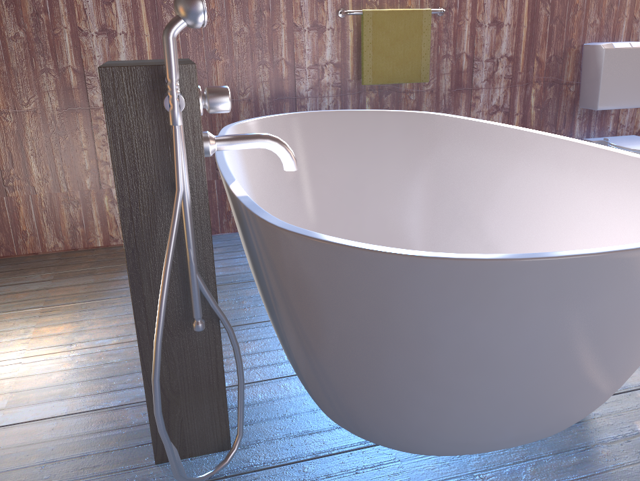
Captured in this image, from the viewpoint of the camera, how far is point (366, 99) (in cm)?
317

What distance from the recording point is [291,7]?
2.93 m

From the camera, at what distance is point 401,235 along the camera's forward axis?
270cm

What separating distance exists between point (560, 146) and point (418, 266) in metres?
1.23

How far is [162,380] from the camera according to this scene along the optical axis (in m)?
1.43

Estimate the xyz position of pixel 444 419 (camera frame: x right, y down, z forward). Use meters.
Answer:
(0.27, 0.38, 1.27)

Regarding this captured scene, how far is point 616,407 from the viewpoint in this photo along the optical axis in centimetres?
166

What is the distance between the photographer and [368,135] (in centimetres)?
278

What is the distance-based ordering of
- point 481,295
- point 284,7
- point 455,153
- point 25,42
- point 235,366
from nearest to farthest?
point 481,295, point 235,366, point 455,153, point 25,42, point 284,7

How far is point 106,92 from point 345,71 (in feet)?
6.77

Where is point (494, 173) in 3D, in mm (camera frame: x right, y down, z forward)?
(674, -258, 2304)

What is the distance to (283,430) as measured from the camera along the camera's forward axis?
5.27ft

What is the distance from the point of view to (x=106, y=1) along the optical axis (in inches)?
107

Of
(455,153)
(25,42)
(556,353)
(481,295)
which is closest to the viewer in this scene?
(481,295)

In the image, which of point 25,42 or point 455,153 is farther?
point 25,42

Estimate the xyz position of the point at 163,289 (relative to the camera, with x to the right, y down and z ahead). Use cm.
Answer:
(-32, 10, 123)

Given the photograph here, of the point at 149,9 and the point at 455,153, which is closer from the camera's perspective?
the point at 455,153

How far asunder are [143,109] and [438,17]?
7.64ft

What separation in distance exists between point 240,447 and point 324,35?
2160 mm

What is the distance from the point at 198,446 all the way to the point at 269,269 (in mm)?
531

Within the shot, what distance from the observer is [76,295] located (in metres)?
2.49

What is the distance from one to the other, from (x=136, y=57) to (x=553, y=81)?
89.9 inches

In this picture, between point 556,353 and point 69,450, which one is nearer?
point 556,353
